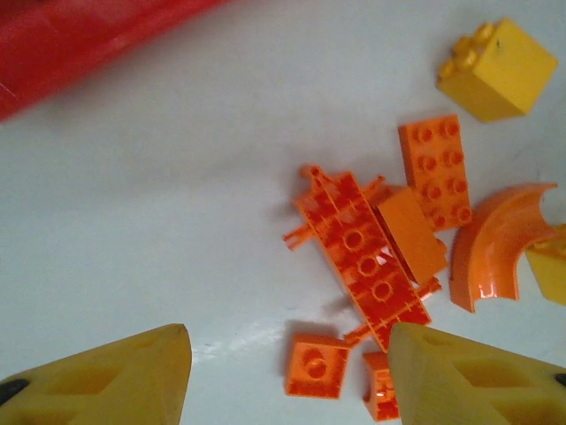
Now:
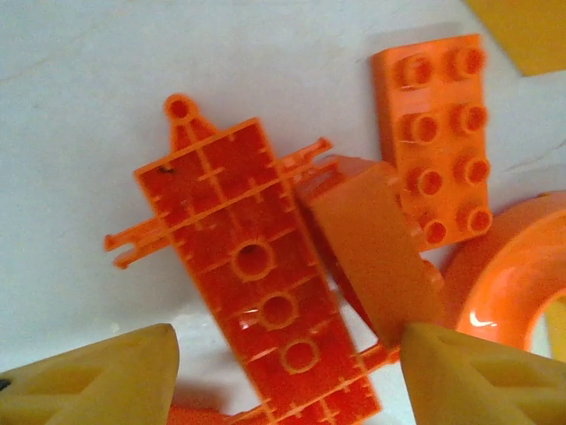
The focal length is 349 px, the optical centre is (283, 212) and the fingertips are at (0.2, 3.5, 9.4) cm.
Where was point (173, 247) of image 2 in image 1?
[316, 237]
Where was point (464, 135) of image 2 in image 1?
[451, 167]
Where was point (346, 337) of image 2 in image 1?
[406, 278]
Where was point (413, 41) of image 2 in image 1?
[420, 118]
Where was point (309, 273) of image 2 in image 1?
[382, 244]
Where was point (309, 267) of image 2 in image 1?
[382, 241]
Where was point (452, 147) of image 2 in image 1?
[445, 173]
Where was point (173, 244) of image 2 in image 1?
[316, 235]
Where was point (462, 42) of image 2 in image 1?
[447, 119]
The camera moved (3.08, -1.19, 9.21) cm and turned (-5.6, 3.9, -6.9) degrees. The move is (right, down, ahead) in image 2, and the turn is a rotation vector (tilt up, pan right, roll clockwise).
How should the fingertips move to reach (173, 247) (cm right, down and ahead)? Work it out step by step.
In image 1: (316, 237)
Lens distortion: small
Without the rotation = (316, 237) rotated by (5.6, -3.9, 6.9) degrees = (291, 205)
Parallax in x = 291 - 173 = 118 px
Pixels from centre = 291 - 283 = 8 px
Depth = (focal length * move right - pixels from centre * move ahead) / parallax = (349 * 3.08 - 8 * 9.21) / 118 = (1074.92 - 73.68) / 118 = 1001.24 / 118 = 8.5 cm
Right of the camera = (x - centre x) * depth / focal length = (173 - 283) * 8.5 / 349 = -2.7 cm
Down from the camera = (y - centre y) * depth / focal length = (247 - 212) * 8.5 / 349 = 0.9 cm
Offset = (right, down, depth) - fingertips = (-2.7, 0.9, 8.5) - (0.2, 3.5, 9.4) = (-2.9, -2.6, -0.9) cm
Between the fingers? no
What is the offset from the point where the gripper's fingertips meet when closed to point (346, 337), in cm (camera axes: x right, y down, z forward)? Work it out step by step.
In image 1: (406, 278)
Lens distortion: small
Without the rotation = (406, 278) rotated by (5.6, -3.9, 6.9) degrees = (372, 255)
Parallax in y = 255 - 337 = -82 px
Pixels from centre = 255 - 212 = 43 px
Depth = (focal length * move down - pixels from centre * move ahead) / parallax = (349 * (-1.19) - 43 * 9.21) / (-82) = (-415.31 - 396.03) / (-82) = -811.34 / (-82) = 9.9 cm
Right of the camera = (x - centre x) * depth / focal length = (346 - 283) * 9.9 / 349 = 1.8 cm
Down from the camera = (y - centre y) * depth / focal length = (337 - 212) * 9.9 / 349 = 3.5 cm
Offset = (right, down, depth) - fingertips = (1.8, 3.5, 9.9) - (0.2, 3.5, 9.4) = (1.6, 0.0, 0.5) cm
Between the fingers? yes
